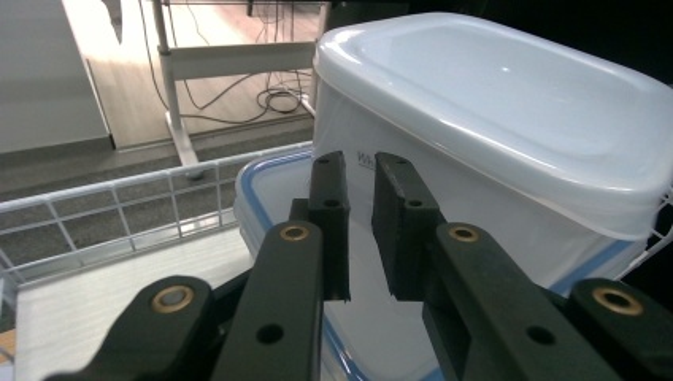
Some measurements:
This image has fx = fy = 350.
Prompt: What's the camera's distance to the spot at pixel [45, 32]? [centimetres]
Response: Looks like 109.2cm.

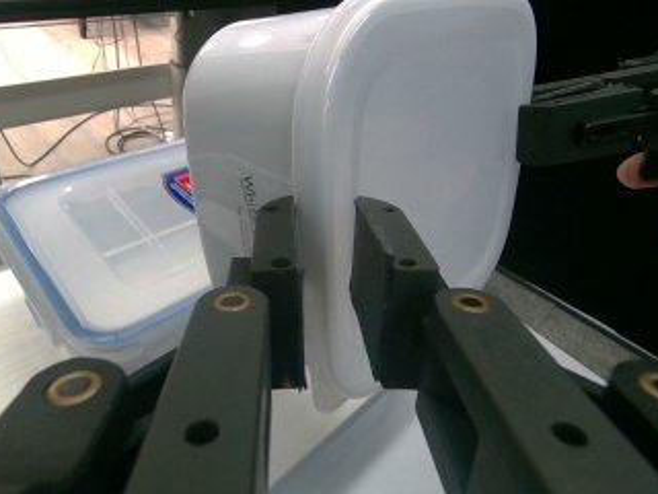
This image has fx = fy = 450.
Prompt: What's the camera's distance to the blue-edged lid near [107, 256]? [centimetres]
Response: Looks like 18.4cm.

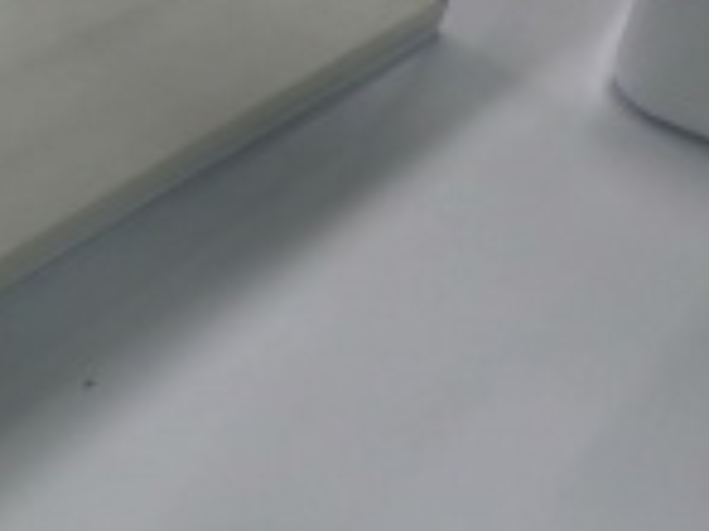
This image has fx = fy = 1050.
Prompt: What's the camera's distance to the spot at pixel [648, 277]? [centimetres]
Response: Looks like 33.9cm.

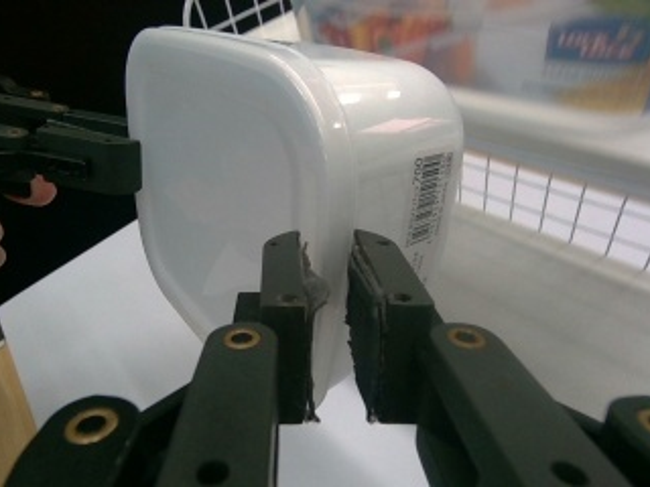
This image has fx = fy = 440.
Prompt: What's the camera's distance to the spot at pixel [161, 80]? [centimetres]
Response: Looks like 16.4cm.

